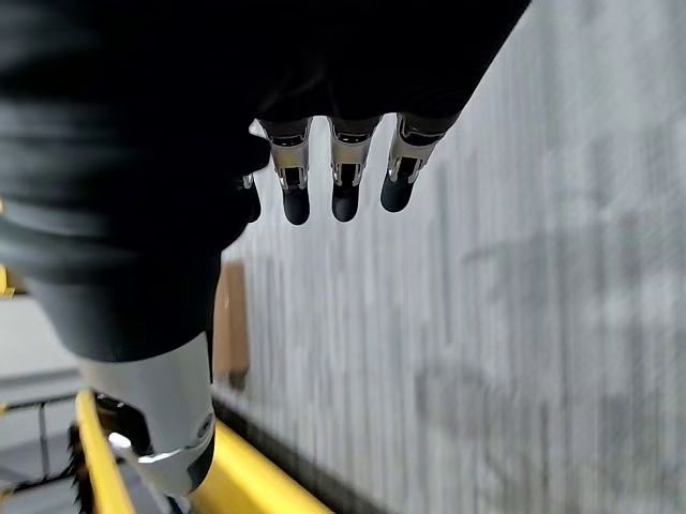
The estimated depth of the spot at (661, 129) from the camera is three hundred seventy-four millimetres.
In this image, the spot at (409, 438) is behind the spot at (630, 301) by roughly two hundred forty millimetres.
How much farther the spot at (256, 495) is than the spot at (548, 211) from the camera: two hundred forty-three millimetres.
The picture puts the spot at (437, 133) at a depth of one hundred seventeen millimetres.
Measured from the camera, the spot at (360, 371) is seven hundred twenty-two millimetres away.
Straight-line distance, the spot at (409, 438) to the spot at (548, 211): four hundred sixty millimetres.
